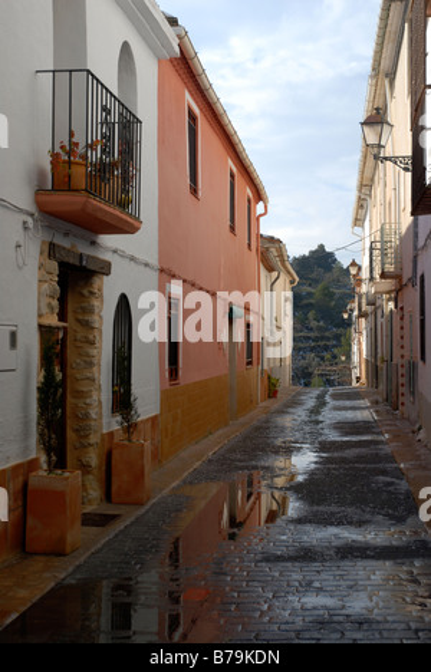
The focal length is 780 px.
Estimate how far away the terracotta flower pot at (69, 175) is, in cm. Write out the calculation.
Edges: (52, 175), (86, 175)
Real size ≈ 31.0 cm
Apparent size = 86 − 52 = 34 px
Distance from the camera = focal length × real size ÷ apparent size = 780 × 31.0 ÷ 34 = 711.2 cm
